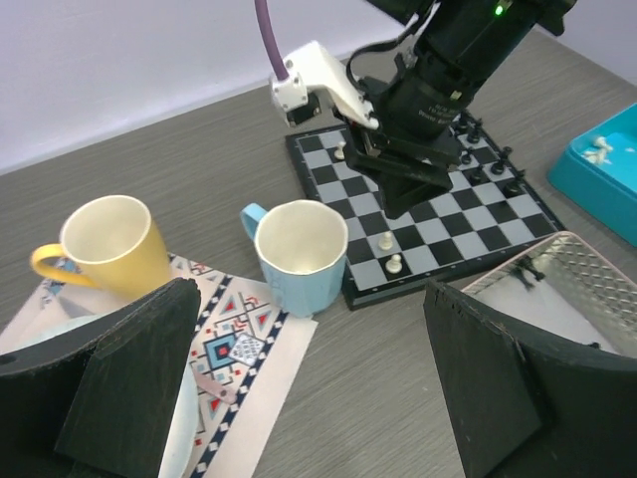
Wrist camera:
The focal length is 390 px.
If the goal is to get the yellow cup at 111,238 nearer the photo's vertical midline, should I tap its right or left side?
Left
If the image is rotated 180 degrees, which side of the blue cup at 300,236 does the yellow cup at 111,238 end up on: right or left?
Right
